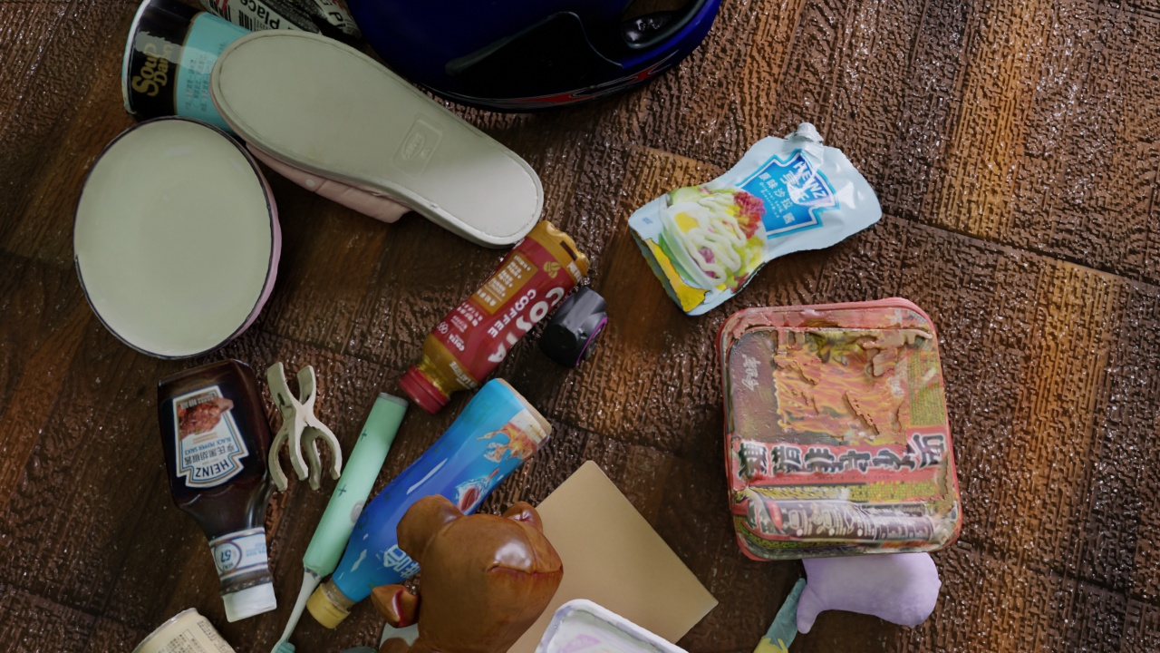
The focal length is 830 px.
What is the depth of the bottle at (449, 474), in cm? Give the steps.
Edges: (526, 401), (313, 616)
Real size ≈ 22.9 cm
Size in the image = √((526 - 313)² + (616 - 401)²) = 303 px
Depth = focal length × real size / size in the image = 830 × 22.9 / 303 = 62.7 cm
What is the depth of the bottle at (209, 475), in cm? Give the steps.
Edges: (203, 366), (249, 617)
Real size ≈ 19.8 cm
Size in the image = √((249 - 203)² + (617 - 366)²) = 255 px
Depth = focal length × real size / size in the image = 830 × 19.8 / 255 = 64.4 cm
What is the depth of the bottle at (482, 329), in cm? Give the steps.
Edges: (573, 238), (411, 400)
Real size ≈ 18.2 cm
Size in the image = √((573 - 411)² + (400 - 238)²) = 229 px
Depth = focal length × real size / size in the image = 830 × 18.2 / 229 = 66.0 cm
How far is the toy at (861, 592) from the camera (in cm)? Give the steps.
Edges: (800, 597), (939, 587)
Real size ≈ 10.4 cm
Size in the image = √((939 - 800)² + (597 - 587)²) = 139 px
Depth = focal length × real size / size in the image = 830 × 10.4 / 139 = 62.1 cm
